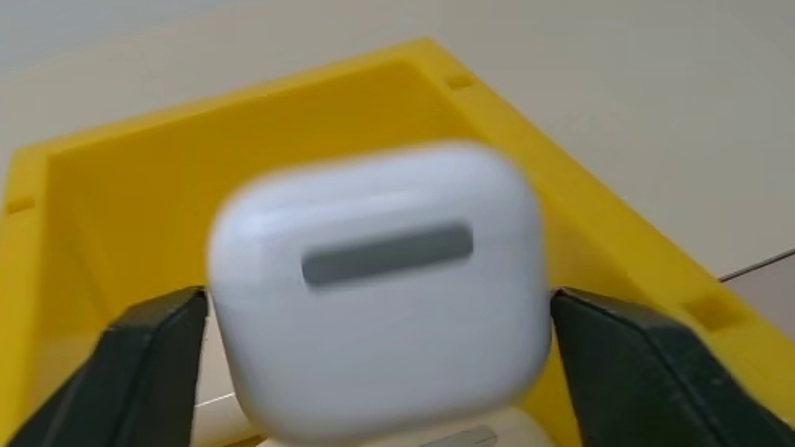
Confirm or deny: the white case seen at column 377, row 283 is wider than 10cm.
no
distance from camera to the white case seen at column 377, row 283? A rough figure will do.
0.09m
